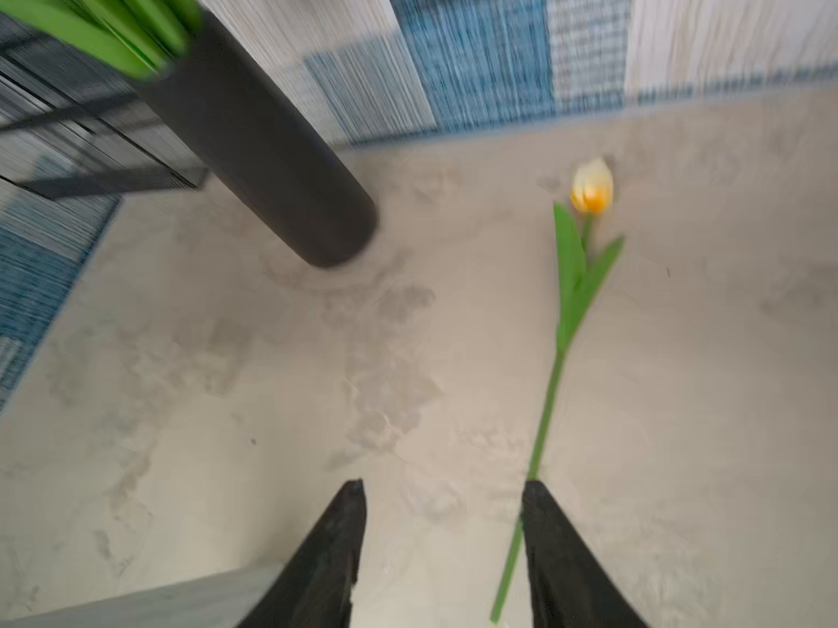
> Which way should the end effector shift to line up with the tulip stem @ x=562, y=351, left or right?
right
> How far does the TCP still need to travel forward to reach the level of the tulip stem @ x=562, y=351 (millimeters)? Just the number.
178
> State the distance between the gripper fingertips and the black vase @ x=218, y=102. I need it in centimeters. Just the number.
28.2
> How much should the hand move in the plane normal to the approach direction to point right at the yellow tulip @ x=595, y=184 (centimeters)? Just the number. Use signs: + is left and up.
(-13.0, 3.0)
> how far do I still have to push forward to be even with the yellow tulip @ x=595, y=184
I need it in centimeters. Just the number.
24.8
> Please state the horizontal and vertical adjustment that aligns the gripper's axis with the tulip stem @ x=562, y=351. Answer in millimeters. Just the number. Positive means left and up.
(-97, -77)
